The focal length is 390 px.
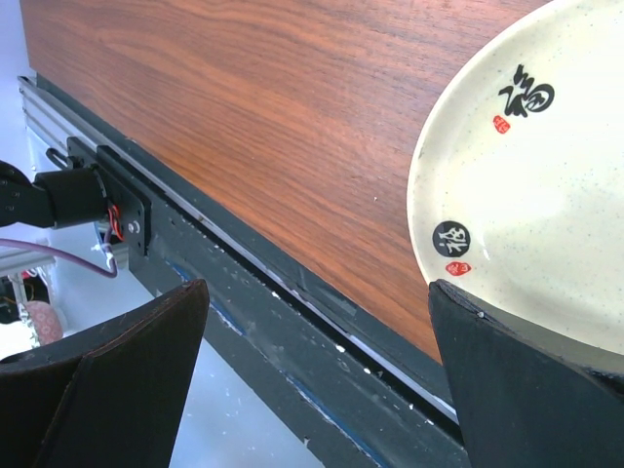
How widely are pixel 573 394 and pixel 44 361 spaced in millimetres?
94

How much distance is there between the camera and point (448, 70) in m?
0.170

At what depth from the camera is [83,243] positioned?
1.834 ft

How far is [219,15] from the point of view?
0.258 metres

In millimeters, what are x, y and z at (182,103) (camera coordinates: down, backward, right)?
(-112, -314, -113)

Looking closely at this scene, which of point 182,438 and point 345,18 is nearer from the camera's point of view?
point 345,18

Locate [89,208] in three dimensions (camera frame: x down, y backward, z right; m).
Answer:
(-0.035, -0.416, -0.253)

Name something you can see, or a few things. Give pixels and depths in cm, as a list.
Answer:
- small yellowish plate [526,194]: 15.9 cm

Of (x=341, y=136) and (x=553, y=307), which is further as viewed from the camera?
(x=341, y=136)

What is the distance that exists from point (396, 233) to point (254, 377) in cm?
20.4

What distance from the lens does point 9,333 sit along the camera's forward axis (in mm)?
1495

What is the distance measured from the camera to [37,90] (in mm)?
549

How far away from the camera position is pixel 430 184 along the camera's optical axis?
176 mm

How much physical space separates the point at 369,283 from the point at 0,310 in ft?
5.300

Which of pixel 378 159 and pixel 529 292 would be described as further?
pixel 378 159

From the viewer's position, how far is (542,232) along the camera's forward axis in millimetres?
159

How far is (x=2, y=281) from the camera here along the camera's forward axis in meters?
1.294

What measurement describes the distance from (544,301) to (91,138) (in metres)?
0.499
